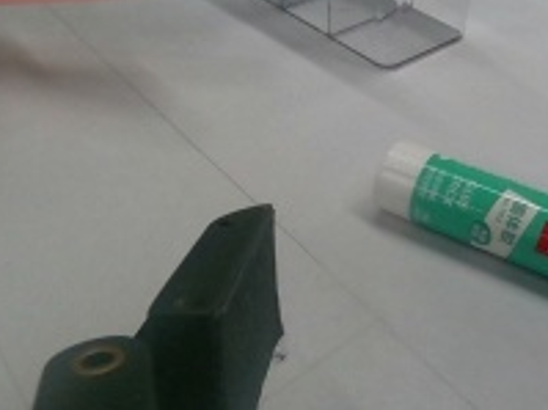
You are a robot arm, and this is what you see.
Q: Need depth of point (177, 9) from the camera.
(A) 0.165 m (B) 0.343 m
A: (B)
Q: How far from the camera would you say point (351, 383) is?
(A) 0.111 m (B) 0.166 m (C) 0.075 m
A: (B)
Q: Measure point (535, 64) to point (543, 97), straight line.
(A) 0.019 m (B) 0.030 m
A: (B)
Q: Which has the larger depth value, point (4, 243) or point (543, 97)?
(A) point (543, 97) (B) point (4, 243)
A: (A)
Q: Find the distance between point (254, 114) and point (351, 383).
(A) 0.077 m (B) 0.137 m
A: (B)
